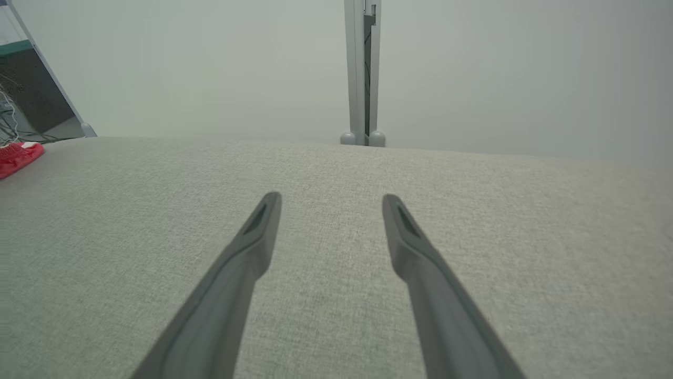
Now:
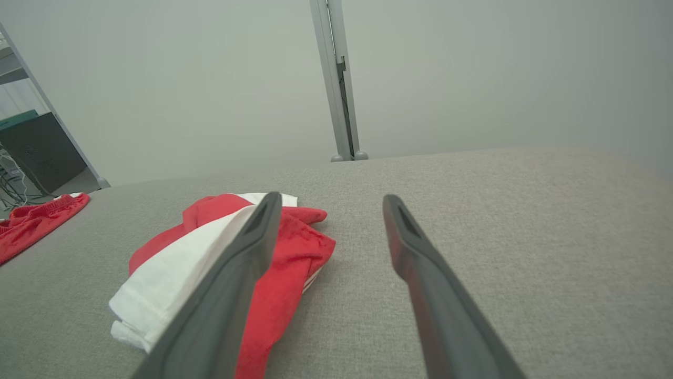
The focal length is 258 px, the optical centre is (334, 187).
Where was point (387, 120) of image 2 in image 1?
[416, 98]
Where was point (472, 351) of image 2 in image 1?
on the gripper
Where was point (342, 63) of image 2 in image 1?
[371, 15]
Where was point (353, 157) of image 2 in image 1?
[368, 136]
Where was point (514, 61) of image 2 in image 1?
[594, 43]
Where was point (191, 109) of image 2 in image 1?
[182, 54]
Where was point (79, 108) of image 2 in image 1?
[59, 41]
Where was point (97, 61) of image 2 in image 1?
out of view
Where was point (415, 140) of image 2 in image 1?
[446, 128]
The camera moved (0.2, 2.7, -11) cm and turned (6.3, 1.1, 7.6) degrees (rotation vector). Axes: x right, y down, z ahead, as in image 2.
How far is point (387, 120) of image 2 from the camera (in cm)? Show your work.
In image 1: (416, 98)
Lens distortion: small
With the camera's turn undone = (416, 98) rotated by (-6.3, -1.1, -7.6) degrees = (398, 120)
Shift in x = 398 − 387 = 11 px
Pixels from centre = 398 − 334 = 64 px
Depth = (focal length × move right − pixels from centre × move ahead) / shift = (258 × 0.2 − 64 × (-11)) / 11 = (51.6 − (-704)) / 11 = 755.6 / 11 = 68.7 cm
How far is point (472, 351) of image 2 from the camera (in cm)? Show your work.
In image 1: it moves with the camera, so can't triangulate
Depth by eye ≈ 5.6 cm
